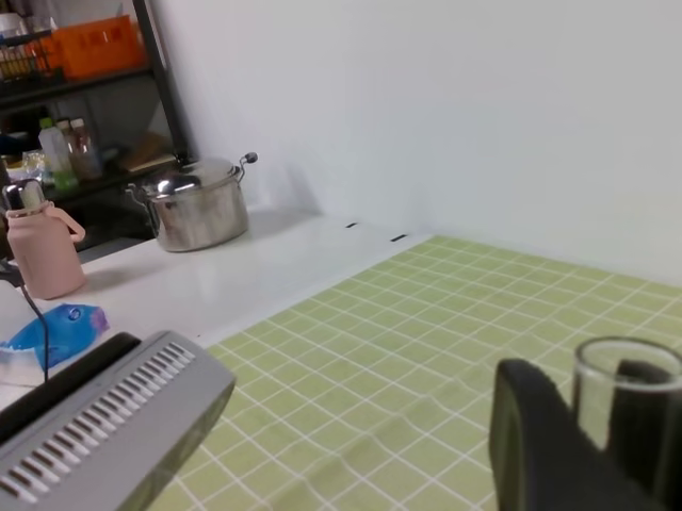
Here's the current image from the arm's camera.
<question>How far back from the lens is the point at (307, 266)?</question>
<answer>approximately 111.8 cm</answer>
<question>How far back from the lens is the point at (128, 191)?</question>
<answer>approximately 145.5 cm</answer>
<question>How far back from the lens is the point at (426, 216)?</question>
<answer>approximately 112.5 cm</answer>
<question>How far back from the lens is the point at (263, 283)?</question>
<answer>approximately 107.8 cm</answer>
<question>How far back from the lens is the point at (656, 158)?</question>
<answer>approximately 75.3 cm</answer>
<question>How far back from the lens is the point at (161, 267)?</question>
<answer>approximately 125.9 cm</answer>
